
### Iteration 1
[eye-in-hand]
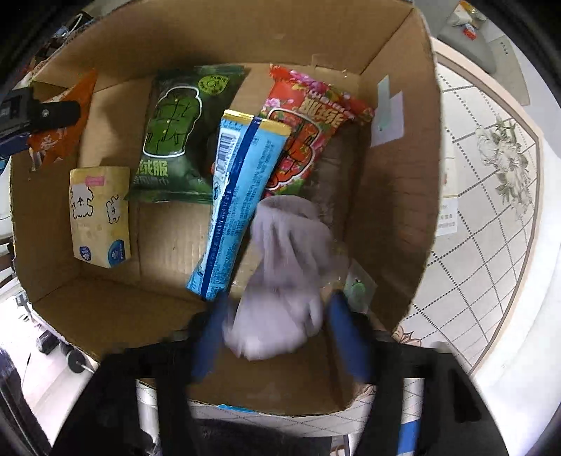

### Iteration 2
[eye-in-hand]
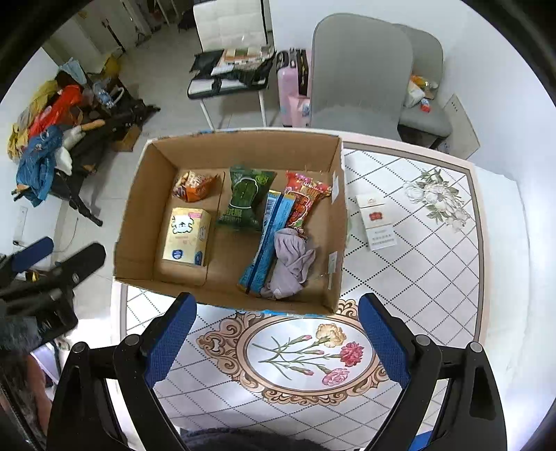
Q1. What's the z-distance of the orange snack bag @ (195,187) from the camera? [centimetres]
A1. 33.7 cm

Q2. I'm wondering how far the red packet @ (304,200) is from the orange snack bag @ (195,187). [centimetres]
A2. 18.3 cm

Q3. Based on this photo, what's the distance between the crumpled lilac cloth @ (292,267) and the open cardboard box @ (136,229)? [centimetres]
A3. 27.2 cm

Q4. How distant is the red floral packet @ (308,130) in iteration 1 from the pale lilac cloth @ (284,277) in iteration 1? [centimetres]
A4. 9.6 cm

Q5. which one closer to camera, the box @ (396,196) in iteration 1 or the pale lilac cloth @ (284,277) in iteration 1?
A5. The box

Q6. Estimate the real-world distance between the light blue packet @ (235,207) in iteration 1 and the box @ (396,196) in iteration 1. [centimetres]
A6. 9.8 cm

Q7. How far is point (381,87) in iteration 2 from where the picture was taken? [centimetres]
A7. 60.7 cm

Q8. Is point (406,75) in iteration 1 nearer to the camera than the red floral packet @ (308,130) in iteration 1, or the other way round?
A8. Point (406,75) in iteration 1

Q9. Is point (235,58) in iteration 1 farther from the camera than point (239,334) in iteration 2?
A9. No

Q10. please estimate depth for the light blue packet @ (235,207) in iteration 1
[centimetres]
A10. 13.8 cm

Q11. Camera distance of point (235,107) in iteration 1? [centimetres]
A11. 15.5 cm

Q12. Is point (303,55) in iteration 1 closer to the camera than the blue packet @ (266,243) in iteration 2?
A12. Yes

